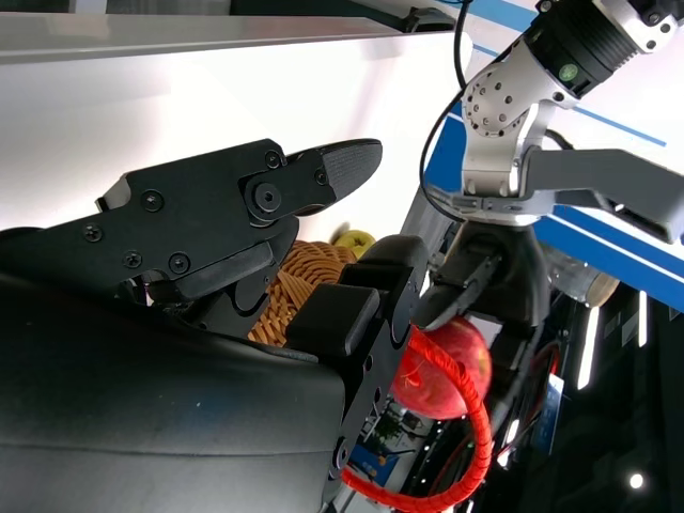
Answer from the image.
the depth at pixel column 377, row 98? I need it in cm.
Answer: Somewhere near 36.5 centimetres.
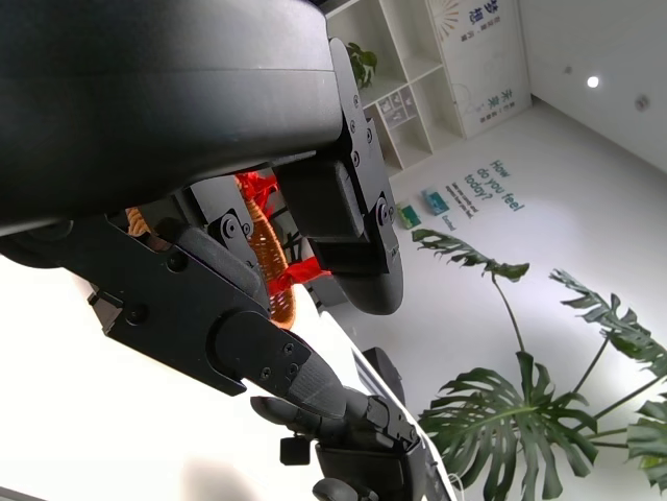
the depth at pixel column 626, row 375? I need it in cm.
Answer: Somewhere near 215.6 centimetres.
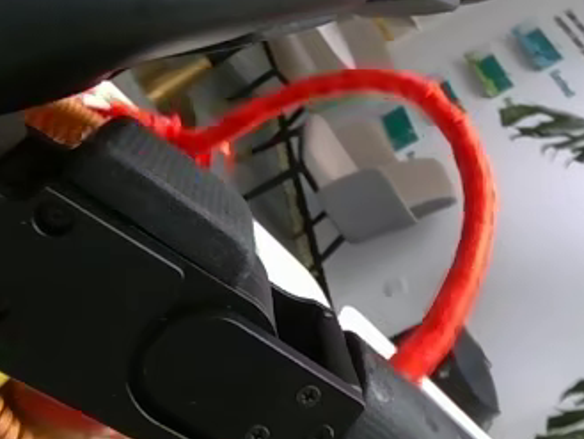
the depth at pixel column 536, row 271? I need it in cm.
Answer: Somewhere near 282.5 centimetres.
